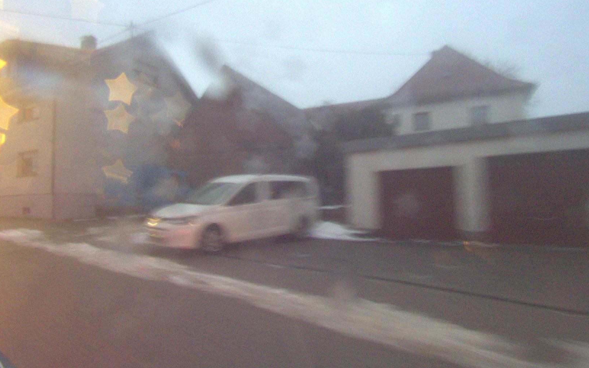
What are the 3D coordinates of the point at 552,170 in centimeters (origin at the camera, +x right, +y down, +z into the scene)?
(590, -29, 847)

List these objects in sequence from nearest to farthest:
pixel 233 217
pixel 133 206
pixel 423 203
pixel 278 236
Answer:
pixel 233 217 → pixel 278 236 → pixel 423 203 → pixel 133 206

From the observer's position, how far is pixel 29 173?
17.9 m

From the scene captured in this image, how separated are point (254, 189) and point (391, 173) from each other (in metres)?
4.16

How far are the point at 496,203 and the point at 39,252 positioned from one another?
36.6 feet

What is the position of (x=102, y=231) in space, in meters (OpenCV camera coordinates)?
(-6.49, 1.57, 12.08)

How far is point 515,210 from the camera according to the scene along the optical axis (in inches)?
348

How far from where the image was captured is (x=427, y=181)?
33.0 ft

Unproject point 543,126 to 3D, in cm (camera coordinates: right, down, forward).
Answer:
(557, -125, 829)

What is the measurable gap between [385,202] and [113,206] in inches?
442

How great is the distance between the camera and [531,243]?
28.3 feet

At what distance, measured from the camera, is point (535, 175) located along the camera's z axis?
869 centimetres

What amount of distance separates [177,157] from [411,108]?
15077 mm

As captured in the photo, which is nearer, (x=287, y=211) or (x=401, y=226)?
(x=287, y=211)

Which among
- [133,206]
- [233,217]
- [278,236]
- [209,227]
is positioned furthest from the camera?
[133,206]

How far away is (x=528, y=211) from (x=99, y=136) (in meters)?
18.4

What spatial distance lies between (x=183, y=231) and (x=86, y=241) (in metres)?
4.49

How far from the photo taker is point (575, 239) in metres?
8.18

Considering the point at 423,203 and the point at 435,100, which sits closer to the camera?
the point at 423,203

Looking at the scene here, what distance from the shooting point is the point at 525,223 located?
8.76m

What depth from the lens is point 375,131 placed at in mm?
14606

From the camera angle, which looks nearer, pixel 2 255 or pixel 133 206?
pixel 2 255

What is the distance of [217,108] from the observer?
67.9 ft
